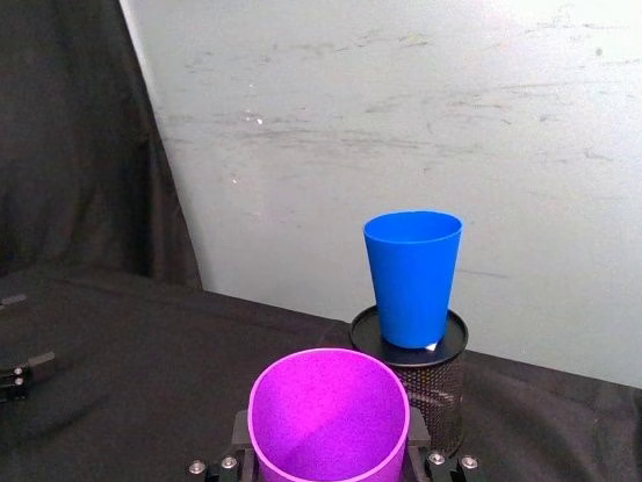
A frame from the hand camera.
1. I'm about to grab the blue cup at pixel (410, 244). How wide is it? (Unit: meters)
about 0.05m
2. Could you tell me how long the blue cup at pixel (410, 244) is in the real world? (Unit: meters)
about 0.10m
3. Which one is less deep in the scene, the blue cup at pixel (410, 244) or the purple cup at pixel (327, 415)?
the purple cup
